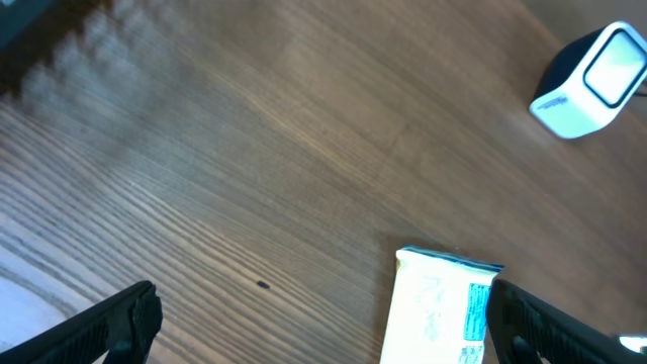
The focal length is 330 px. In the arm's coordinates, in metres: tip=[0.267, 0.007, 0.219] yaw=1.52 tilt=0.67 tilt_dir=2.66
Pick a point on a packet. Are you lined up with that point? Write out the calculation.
Packet: at (437, 325)
Where the gripper would land, going straight down: (244, 251)
Gap right in the picture ~ 0.200 m
Gap up in the picture ~ -0.078 m
Picture right, in the arm's axes = (cos(yaw), sin(yaw)) = (cos(1.52), sin(1.52)) = (0.051, 0.999)
Picture up, in the arm's axes = (-sin(yaw), cos(yaw)) = (-0.999, 0.051)
Move = gap right * picture right + gap up * picture up = 0.200 * (0.051, 0.999) + (-0.078) * (-0.999, 0.051) = (0.088, 0.196) m
Goal = tip + move = (0.267, 0.007) + (0.088, 0.196) = (0.355, 0.203) m
Distance to move = sqrt(0.088**2 + 0.196**2) = 0.215 m
Lined up (within 0.02 m)? 0.215 >= 0.02, so no
